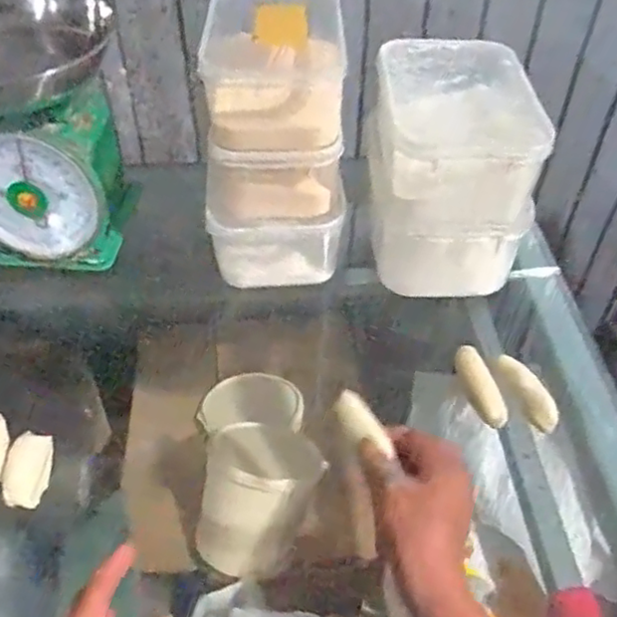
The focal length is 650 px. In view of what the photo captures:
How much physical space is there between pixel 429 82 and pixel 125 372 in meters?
0.756

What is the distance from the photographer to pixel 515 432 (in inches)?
30.52

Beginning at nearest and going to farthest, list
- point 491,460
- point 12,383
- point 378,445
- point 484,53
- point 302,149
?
point 378,445, point 302,149, point 484,53, point 491,460, point 12,383

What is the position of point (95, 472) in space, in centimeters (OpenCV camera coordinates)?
(-36.2, 27.7, 109.4)

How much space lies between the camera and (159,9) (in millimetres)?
923

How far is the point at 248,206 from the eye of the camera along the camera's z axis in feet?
1.943

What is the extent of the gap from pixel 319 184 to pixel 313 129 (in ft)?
0.185

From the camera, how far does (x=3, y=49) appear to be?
2.049 feet

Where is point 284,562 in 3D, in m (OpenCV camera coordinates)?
(-0.037, 0.389, 0.987)

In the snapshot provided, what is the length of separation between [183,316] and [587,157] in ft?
2.659

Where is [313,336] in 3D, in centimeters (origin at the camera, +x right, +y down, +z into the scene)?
(1.1, 5.6, 128.3)

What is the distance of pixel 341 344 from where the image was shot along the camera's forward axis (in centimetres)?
126.0

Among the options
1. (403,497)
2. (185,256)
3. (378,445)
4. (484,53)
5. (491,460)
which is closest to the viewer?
(403,497)

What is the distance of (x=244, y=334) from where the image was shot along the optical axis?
1331 mm

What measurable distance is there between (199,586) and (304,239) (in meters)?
0.582

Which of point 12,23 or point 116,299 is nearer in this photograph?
point 12,23

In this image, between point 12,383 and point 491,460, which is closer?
point 491,460

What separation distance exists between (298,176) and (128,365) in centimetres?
68.9

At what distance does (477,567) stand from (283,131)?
53.5cm

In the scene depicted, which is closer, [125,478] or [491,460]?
[491,460]

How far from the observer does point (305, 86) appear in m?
0.568

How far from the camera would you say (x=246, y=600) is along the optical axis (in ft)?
3.083

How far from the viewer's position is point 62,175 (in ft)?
2.067
